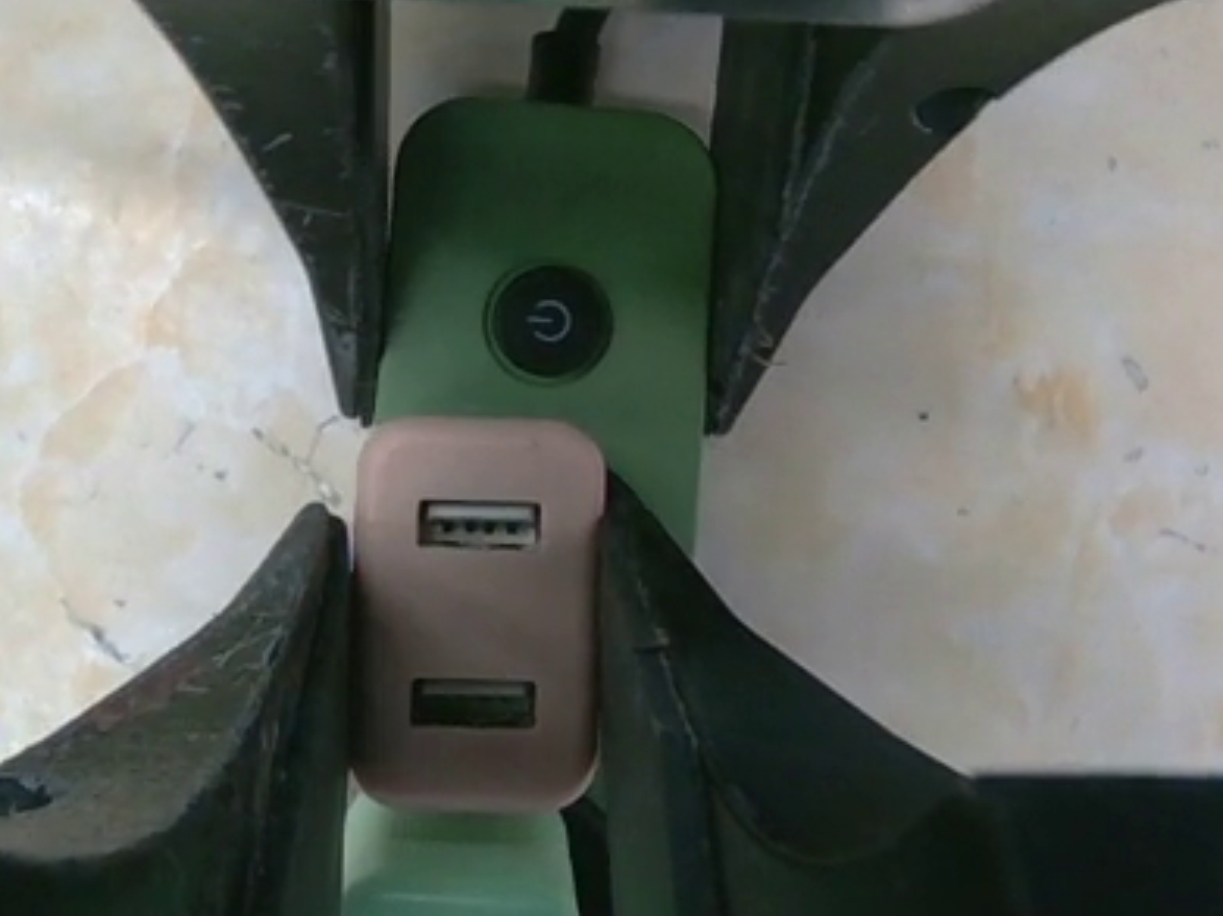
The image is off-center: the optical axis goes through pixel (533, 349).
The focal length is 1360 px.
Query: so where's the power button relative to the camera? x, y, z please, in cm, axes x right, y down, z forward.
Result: [0.2, -0.5, 18.4]
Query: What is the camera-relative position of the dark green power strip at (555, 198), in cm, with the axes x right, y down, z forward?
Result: [0.3, -2.1, 18.5]
